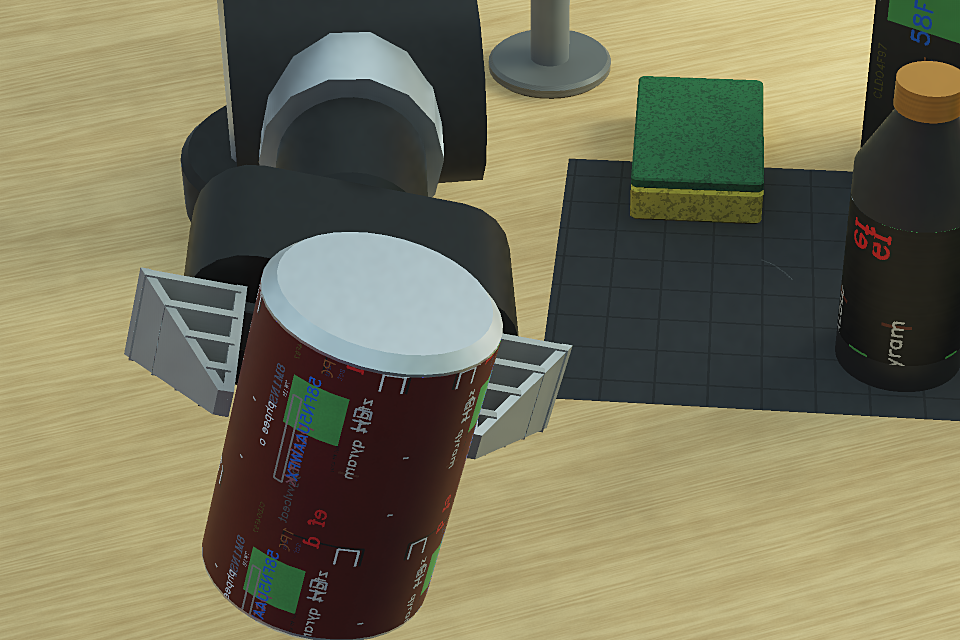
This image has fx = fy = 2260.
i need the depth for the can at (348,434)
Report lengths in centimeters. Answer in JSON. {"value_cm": 65.7}
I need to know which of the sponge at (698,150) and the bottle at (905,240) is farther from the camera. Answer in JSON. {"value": "sponge"}
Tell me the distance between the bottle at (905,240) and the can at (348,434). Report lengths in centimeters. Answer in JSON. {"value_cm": 39.6}
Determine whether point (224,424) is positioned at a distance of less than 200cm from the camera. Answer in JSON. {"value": true}
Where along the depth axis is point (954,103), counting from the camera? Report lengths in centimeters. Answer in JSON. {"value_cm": 95.4}
